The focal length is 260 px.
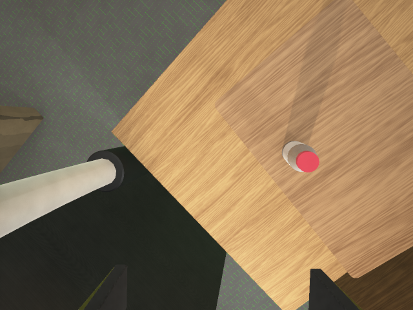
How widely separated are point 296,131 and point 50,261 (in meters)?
0.57

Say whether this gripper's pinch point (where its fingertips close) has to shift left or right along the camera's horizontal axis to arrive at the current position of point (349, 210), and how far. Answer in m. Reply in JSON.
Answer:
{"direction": "right", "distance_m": 0.267}

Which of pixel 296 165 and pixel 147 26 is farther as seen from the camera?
pixel 147 26

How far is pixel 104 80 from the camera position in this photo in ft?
4.58

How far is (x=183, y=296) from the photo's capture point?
2.491 feet

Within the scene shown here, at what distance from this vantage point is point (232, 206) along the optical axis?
526 mm

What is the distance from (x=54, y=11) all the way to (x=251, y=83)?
4.725 ft

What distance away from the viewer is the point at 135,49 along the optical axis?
52.95 inches

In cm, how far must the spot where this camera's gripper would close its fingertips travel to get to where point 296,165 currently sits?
28.9

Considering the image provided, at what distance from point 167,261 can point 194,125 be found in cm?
51.3

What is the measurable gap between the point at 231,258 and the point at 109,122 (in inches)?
39.84

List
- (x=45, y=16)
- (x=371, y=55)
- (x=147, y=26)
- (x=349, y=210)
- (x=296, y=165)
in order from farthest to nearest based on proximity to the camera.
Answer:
(x=45, y=16) > (x=147, y=26) > (x=349, y=210) > (x=371, y=55) > (x=296, y=165)

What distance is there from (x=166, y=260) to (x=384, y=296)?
0.64m

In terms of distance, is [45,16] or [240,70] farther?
[45,16]

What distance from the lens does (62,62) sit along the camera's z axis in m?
1.42

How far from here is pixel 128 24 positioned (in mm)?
1335

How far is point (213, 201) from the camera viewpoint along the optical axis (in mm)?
531

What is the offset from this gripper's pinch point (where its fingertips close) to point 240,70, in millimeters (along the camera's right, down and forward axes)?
(60, -232, 353)

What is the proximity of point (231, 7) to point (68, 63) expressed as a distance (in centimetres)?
126.2

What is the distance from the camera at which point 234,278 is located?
55.63 inches

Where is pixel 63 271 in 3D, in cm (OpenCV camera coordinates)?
(-30.2, 24.6, 54.3)

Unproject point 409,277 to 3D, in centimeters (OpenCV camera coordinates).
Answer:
(55.8, 33.4, 70.4)

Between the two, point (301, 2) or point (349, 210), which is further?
point (349, 210)

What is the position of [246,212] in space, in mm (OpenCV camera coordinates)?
(81, 118, 523)

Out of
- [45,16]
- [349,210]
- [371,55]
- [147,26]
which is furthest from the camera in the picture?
[45,16]

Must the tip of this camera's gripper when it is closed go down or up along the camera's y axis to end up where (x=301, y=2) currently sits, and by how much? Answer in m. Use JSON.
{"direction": "up", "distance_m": 0.343}

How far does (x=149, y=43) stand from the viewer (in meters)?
1.33
